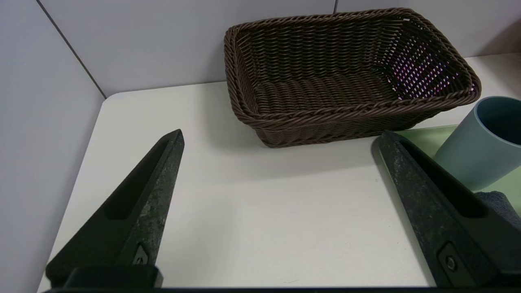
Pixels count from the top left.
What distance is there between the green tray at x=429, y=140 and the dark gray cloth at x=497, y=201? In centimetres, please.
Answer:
12.3 cm
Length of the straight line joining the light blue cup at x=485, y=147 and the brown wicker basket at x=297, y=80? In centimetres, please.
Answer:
27.4 cm
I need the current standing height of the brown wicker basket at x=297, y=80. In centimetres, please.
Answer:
10.4 cm
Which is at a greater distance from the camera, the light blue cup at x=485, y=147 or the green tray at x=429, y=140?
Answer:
the green tray
